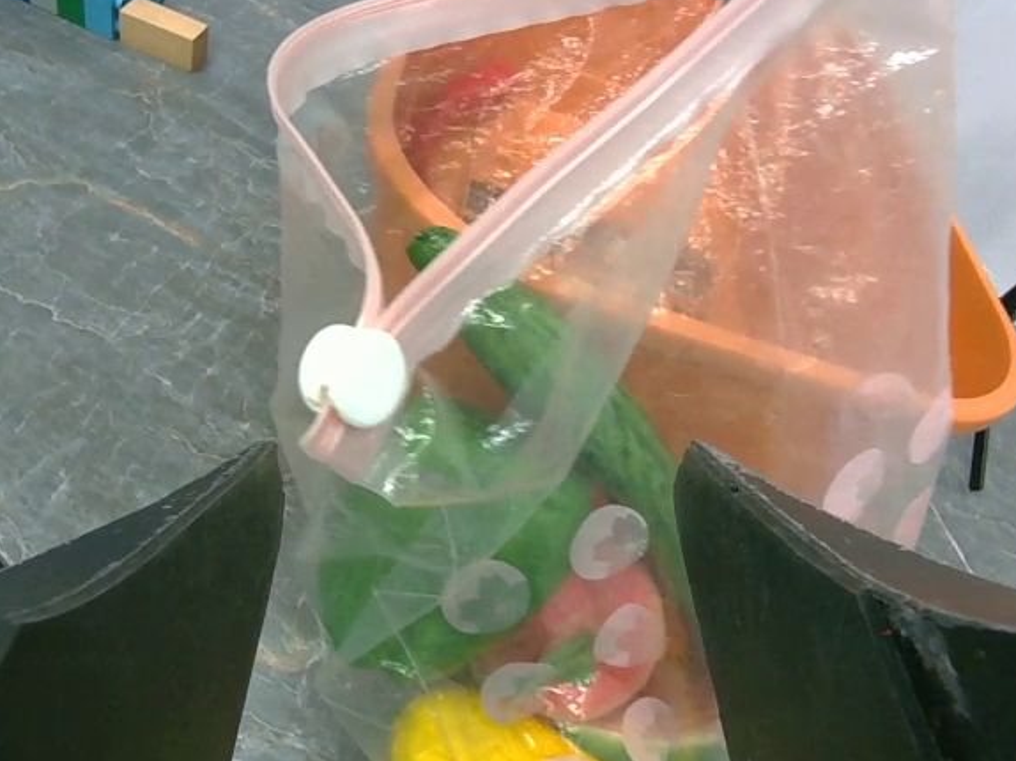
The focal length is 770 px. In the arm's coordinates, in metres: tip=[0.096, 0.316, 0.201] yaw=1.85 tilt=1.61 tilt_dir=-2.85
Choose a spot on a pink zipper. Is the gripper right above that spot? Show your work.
Pink zipper: at (572, 176)
Spot straight below the gripper: (322, 738)
Offset right in the picture ~ 0.001 m
Offset up in the picture ~ 0.025 m
Picture right, in the arm's axes = (cos(yaw), sin(yaw)) = (cos(1.85), sin(1.85)) = (-0.276, 0.961)
Picture up, in the arm's axes = (-sin(yaw), cos(yaw)) = (-0.961, -0.276)
Move = offset right * picture right + offset up * picture up = 0.001 * (-0.276, 0.961) + 0.025 * (-0.961, -0.276) = (-0.024, -0.006) m
Goal = tip + move = (0.096, 0.316) + (-0.024, -0.006) = (0.072, 0.310) m
Distance to move = sqrt((-0.024)**2 + (-0.006)**2) = 0.025 m
Lined up (within 0.02 m)? 0.025 >= 0.02, so no
